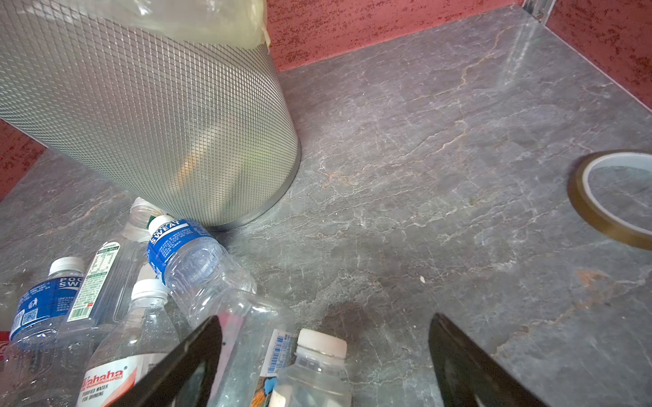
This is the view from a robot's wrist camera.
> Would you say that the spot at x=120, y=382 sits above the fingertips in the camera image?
no
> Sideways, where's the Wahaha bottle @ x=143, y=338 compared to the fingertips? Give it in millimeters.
left by 162mm
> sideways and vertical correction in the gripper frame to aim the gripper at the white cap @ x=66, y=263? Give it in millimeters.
left by 322mm; down by 113mm
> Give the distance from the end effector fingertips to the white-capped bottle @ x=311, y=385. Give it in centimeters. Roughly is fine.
10cm
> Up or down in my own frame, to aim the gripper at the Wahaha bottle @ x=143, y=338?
down
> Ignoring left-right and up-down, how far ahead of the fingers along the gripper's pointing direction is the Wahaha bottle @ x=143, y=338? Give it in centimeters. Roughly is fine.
7cm
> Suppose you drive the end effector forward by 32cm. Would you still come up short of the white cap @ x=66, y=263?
no
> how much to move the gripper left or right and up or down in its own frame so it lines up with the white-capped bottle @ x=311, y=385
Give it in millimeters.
left by 6mm; down by 92mm
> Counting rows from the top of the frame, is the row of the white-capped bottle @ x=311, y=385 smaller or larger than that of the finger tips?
larger
